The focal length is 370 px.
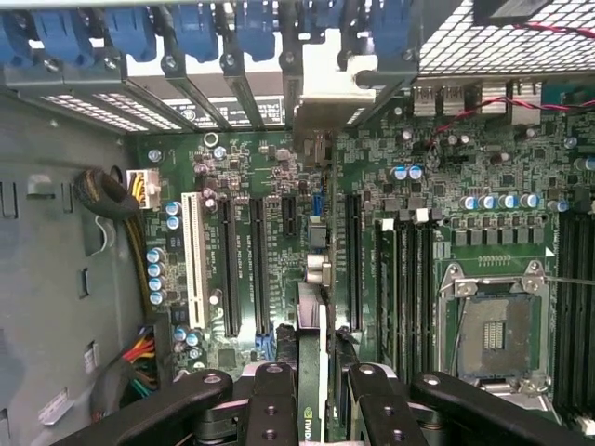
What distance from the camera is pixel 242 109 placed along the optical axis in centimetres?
17.9

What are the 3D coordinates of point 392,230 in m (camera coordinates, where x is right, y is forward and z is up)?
(0.056, 0.213, -0.002)

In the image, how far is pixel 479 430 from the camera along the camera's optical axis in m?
0.09

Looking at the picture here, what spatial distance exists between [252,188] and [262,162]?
0.059 feet

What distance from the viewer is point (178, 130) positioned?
0.22 metres

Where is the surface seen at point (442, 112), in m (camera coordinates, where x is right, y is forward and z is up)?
(0.089, 0.224, 0.070)

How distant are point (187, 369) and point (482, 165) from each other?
0.786ft

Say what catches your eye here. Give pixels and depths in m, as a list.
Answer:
- motherboard [438,167]: 0.238 m
- gpu [310,324]: 0.134 m

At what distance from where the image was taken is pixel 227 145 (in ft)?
0.77

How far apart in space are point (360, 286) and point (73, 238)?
166mm

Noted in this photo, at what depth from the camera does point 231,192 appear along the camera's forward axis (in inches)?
9.34

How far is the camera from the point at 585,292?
9.70 inches

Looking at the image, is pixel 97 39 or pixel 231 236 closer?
pixel 97 39

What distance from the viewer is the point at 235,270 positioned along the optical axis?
0.786 ft

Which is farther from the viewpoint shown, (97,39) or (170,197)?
(170,197)

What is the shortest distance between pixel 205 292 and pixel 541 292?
0.23m

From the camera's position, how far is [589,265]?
24.4cm

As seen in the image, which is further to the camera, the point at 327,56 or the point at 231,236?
the point at 231,236
